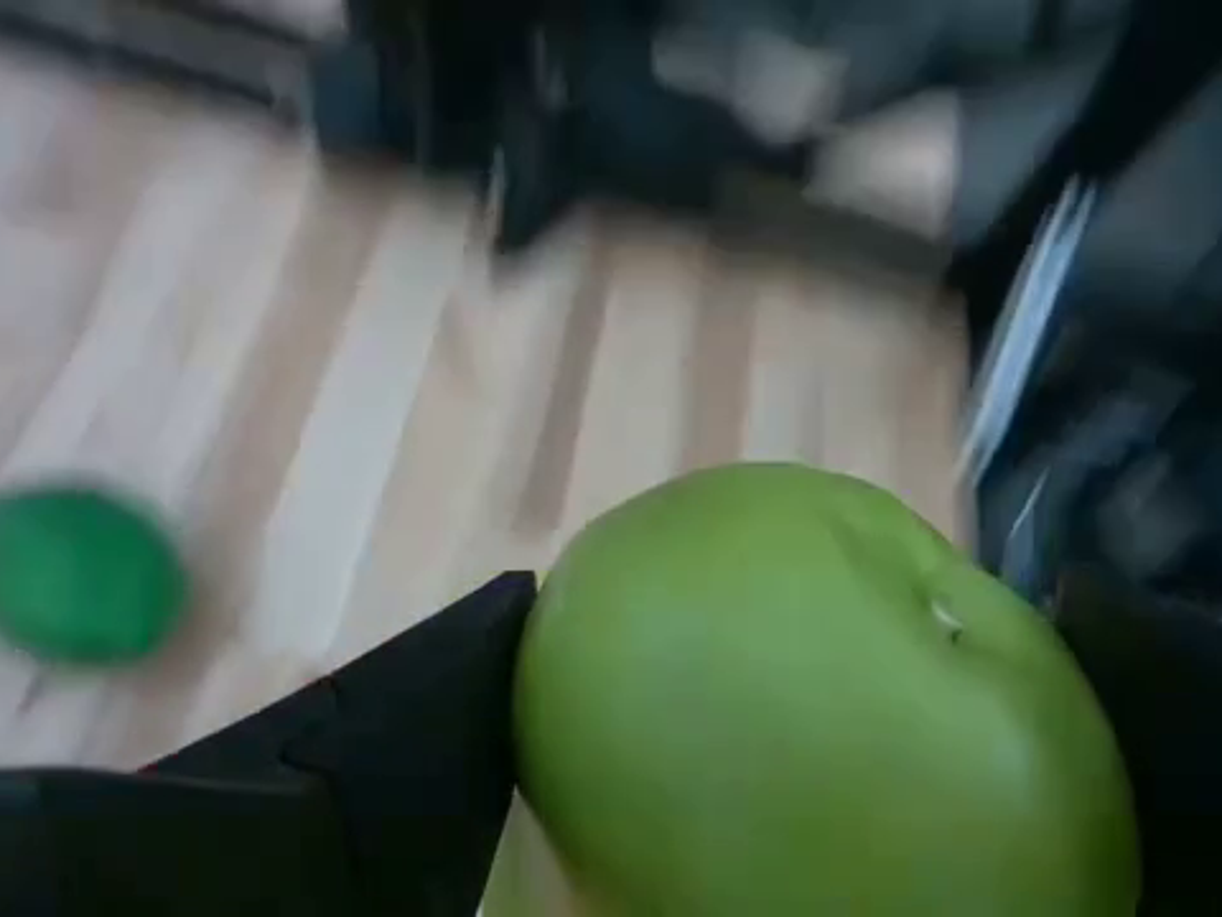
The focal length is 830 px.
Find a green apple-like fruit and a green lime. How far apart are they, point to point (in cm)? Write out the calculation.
Green apple-like fruit: pixel (818, 742), depth: about 7.3 cm
Green lime: pixel (72, 571), depth: about 29.6 cm
Difference in the image plane: about 24.3 cm
Depth difference = 29.6 - 7.3 = 22.3 cm
Total distance = sqrt(difference in the image plane^2 + depth difference^2) = sqrt(24.3^2 + 22.3^2) = 33.0 cm
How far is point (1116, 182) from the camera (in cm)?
49.8
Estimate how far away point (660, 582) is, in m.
0.08
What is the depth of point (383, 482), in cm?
40.2
